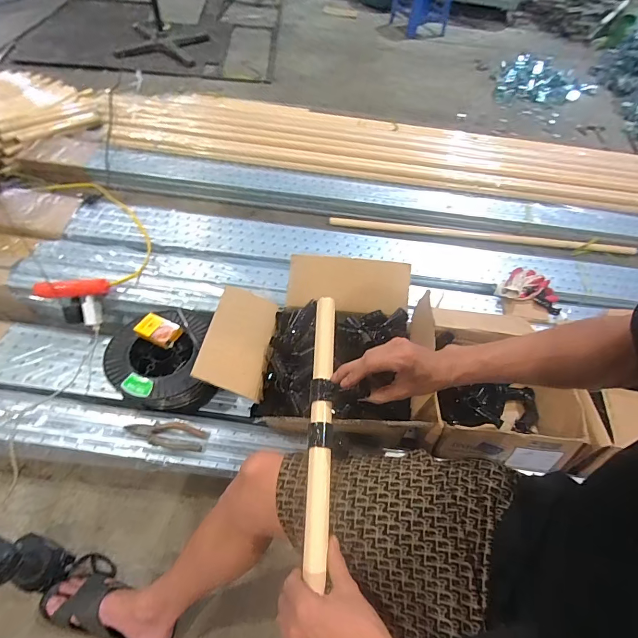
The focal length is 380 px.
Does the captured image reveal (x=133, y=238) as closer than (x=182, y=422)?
No

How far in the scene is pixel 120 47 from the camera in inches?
85.50

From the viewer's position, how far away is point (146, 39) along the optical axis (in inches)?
90.15

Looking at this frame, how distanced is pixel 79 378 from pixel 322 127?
50.62 inches

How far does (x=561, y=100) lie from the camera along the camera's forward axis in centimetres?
229.5

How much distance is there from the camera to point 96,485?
2.848 ft

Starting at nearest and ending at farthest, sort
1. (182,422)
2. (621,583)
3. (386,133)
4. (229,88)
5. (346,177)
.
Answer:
1. (621,583)
2. (182,422)
3. (346,177)
4. (386,133)
5. (229,88)

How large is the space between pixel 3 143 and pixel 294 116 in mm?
1076

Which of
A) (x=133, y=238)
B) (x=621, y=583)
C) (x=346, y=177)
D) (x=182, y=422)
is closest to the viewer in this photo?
(x=621, y=583)

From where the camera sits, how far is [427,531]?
40.7cm

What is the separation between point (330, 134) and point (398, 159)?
0.286m

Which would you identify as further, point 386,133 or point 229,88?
point 229,88

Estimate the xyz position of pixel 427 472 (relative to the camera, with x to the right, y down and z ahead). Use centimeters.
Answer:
(13.7, 19.3, 45.3)

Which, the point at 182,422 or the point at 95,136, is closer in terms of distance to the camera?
the point at 182,422

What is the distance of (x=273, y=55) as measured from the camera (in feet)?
7.251

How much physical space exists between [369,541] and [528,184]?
152.7 cm

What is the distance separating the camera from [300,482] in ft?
1.555

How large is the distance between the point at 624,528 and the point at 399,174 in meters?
1.380

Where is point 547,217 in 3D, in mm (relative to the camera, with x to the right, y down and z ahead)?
(871, -377, 1447)

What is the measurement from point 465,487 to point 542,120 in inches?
93.50

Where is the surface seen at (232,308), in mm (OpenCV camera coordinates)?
(-193, -19, 881)

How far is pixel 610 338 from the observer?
1.355 feet

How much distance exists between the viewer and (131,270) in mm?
1169
